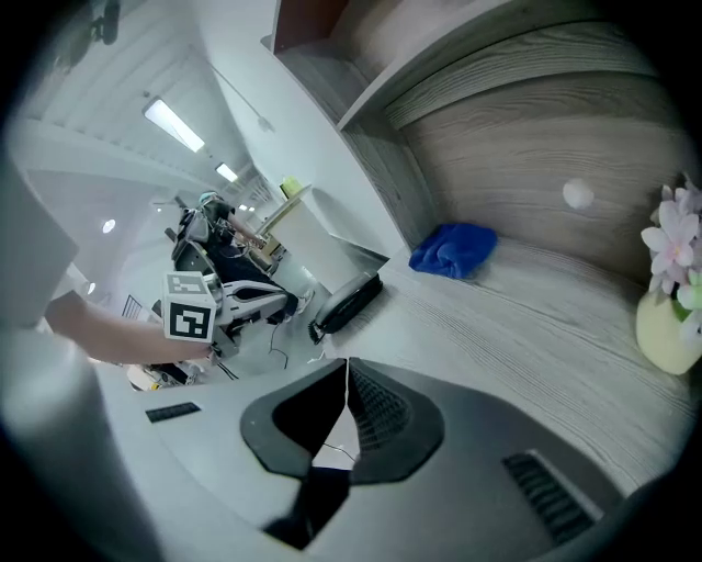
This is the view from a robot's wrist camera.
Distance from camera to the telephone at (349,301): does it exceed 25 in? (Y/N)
N.

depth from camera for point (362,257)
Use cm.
153.7 cm.

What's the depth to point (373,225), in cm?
97.1 cm.

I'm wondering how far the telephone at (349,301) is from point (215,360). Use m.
0.291 m.

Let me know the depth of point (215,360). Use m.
0.224 m.

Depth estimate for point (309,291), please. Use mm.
1678 mm.

